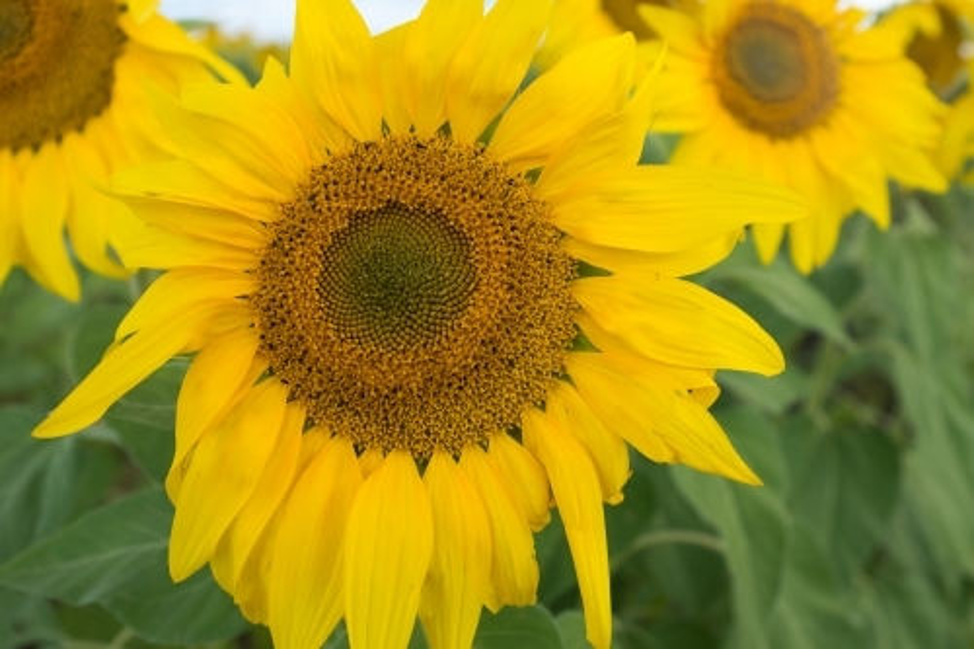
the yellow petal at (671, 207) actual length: 0.077 meters.
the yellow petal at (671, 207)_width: 0.026 meters.
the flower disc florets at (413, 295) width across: 0.101 meters.
